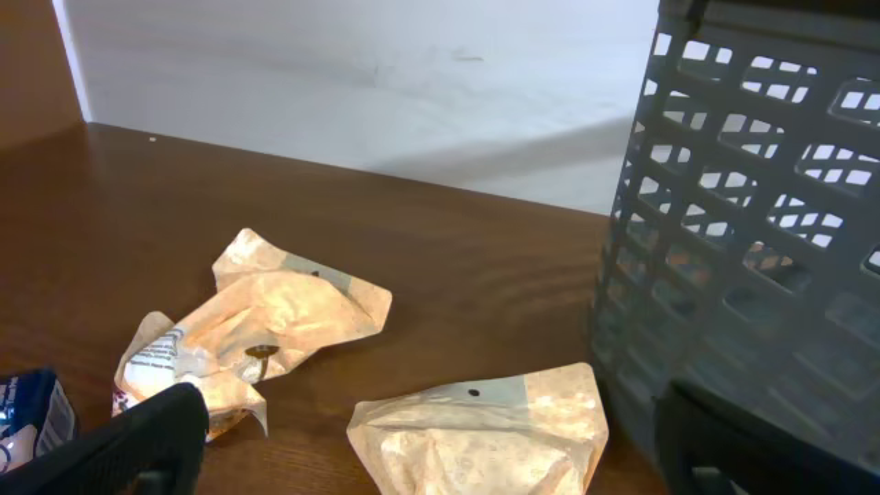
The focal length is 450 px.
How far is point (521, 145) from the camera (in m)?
0.59
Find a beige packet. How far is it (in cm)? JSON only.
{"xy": [505, 435], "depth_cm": 23.2}
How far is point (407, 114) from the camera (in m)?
0.59
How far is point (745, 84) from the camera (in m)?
0.18
